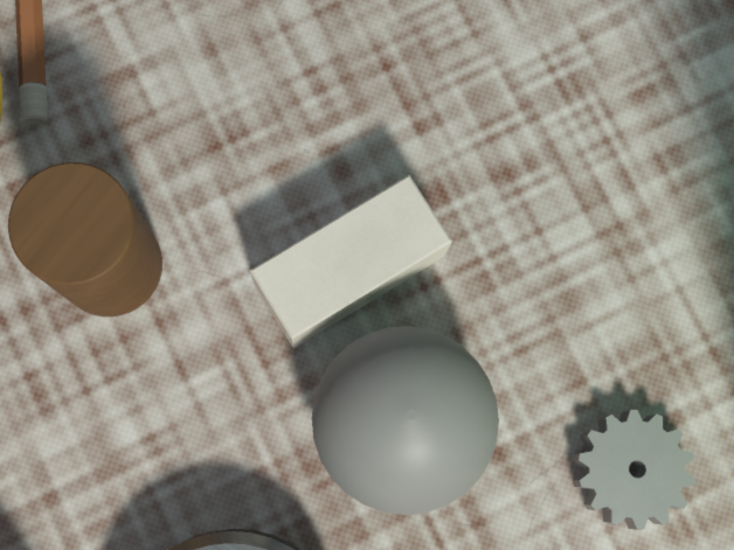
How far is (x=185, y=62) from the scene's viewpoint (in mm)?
514

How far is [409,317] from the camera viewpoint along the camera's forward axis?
1.643ft

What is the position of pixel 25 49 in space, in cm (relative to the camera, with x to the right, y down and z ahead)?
(-13.5, -8.9, 50.2)

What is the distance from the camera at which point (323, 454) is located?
44.8 centimetres

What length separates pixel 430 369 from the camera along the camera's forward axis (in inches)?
17.13

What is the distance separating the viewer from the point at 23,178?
50.4cm

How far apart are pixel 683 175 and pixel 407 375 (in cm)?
15.7

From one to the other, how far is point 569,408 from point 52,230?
0.683 feet

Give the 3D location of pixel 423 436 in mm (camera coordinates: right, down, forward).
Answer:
(19, 53, 428)

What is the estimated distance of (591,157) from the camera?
0.51 m

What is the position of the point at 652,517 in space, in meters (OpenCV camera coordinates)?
(0.106, 0.090, 0.482)

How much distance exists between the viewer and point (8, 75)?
20.10 inches

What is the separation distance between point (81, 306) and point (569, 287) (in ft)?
0.62

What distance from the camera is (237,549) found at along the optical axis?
0.45m

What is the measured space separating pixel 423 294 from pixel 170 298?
0.324 feet

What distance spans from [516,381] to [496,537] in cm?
6.0

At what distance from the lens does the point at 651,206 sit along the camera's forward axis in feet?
1.68
